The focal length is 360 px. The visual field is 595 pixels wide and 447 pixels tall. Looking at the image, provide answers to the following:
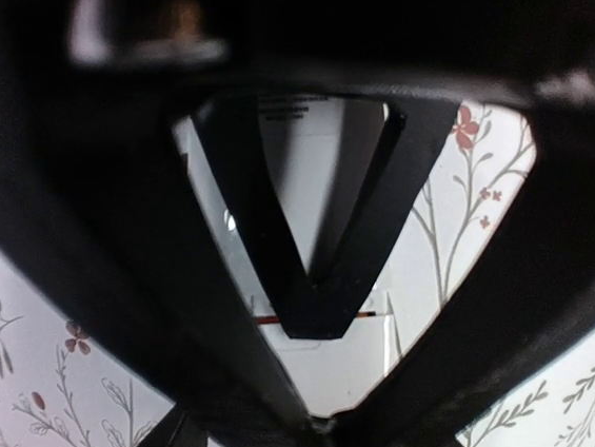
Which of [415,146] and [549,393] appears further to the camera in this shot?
[549,393]

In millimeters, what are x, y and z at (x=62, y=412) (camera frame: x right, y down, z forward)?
(-91, 74, 106)

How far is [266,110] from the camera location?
92 mm

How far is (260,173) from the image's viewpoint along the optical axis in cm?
7.9

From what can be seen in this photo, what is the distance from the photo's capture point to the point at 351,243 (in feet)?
0.267

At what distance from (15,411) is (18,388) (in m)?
0.013

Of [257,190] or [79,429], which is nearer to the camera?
[257,190]

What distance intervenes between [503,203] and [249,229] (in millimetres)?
87

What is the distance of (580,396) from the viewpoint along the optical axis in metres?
0.106

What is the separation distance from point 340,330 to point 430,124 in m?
0.055

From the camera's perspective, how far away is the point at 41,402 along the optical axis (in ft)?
0.348

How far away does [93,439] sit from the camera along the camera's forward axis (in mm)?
106

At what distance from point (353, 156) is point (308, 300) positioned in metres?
0.039

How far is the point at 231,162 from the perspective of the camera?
7.8cm

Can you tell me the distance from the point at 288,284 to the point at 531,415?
0.113 metres

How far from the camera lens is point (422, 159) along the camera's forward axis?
0.076m

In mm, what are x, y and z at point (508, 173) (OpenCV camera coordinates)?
(73, -17, 110)

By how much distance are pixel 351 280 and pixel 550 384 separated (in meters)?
0.101

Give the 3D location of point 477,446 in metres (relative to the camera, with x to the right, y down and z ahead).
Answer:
(0.068, 0.084, 0.106)

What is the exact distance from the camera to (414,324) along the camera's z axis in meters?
0.108

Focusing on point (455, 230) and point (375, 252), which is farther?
point (455, 230)
